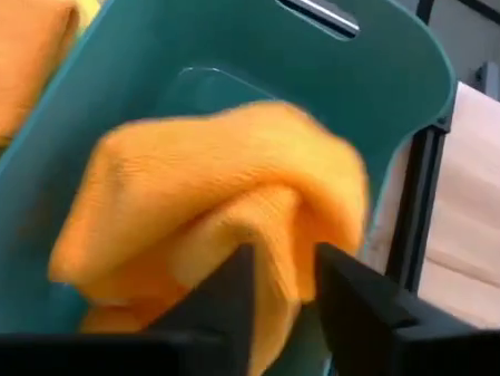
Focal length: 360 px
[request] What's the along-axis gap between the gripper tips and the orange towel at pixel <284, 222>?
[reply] Approximately 1.6 centimetres.
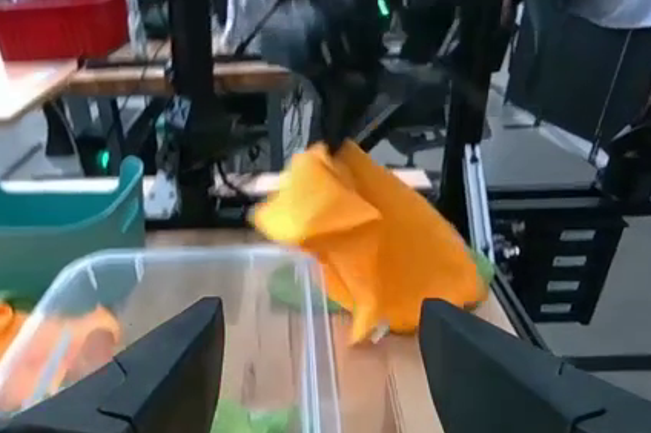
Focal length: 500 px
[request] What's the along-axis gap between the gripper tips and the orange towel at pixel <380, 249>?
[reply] Approximately 37.9 centimetres.
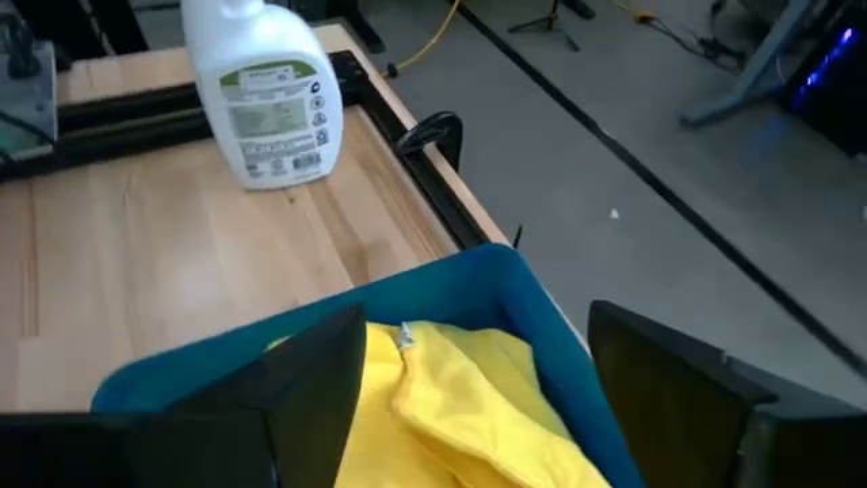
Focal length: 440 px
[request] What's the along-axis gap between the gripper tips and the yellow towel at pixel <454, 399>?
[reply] Approximately 8.2 centimetres.
